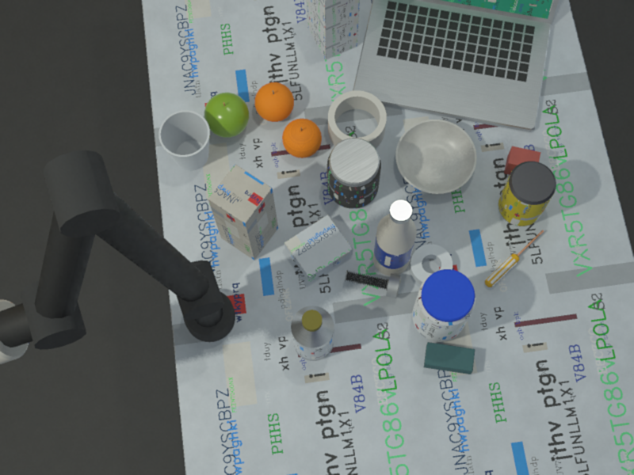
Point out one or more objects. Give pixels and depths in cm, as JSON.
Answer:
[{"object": "bowl", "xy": [436, 156], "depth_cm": 165.1}, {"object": "jar", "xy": [443, 305], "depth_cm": 143.1}]

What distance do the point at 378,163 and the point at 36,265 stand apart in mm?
1140

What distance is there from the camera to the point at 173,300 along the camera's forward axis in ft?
5.189

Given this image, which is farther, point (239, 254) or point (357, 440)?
point (239, 254)

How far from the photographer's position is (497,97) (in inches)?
65.99

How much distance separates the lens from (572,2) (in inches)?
100.92

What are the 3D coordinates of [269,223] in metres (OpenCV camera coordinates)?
(-0.076, -0.022, 1.547)

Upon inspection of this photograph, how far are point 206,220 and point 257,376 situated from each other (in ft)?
0.910

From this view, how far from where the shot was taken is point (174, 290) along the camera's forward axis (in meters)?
1.304

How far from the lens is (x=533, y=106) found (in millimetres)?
1670

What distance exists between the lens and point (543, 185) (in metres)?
1.519

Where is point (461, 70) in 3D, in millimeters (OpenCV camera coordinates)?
(251, -290, 1693)

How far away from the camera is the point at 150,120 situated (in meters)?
2.471

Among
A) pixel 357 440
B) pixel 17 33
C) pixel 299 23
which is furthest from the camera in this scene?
pixel 17 33

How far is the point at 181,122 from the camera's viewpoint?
5.298 feet

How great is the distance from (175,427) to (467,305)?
102.0cm

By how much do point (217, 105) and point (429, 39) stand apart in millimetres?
398

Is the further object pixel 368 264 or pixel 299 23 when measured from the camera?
pixel 299 23
